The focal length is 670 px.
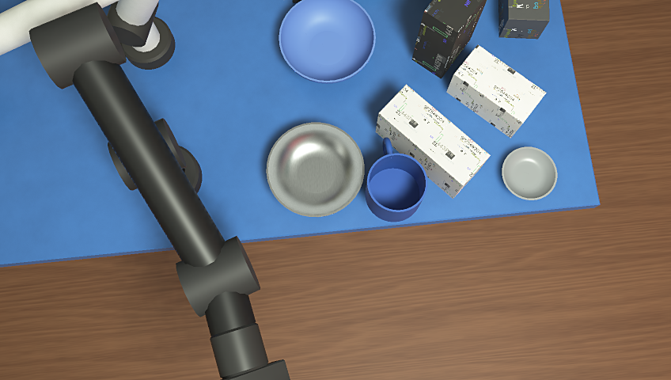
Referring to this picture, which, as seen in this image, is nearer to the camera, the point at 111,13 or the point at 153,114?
the point at 111,13

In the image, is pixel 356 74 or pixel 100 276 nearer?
pixel 356 74

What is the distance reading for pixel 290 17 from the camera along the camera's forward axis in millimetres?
1119

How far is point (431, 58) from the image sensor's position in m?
1.087

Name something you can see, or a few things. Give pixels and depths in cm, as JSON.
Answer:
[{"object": "box", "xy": [430, 141], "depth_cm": 100.7}, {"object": "mug", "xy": [395, 185], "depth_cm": 108.2}, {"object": "bowl", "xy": [327, 39], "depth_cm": 114.2}]

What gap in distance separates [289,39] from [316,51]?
0.051 meters

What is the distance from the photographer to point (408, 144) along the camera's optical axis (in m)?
1.029

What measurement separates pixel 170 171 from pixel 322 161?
0.333 metres

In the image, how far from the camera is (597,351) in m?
1.813

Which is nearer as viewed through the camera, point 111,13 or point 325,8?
point 111,13

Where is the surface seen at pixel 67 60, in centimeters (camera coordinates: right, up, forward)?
(-30.9, 14.9, 77.1)

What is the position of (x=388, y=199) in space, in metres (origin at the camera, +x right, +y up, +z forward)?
(0.085, -0.016, 1.077)

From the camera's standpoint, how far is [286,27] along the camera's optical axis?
112.0 centimetres

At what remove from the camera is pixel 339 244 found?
1884mm

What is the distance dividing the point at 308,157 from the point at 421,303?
881mm

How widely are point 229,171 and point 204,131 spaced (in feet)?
0.264

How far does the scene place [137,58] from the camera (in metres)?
1.102

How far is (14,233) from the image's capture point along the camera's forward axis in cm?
107.1
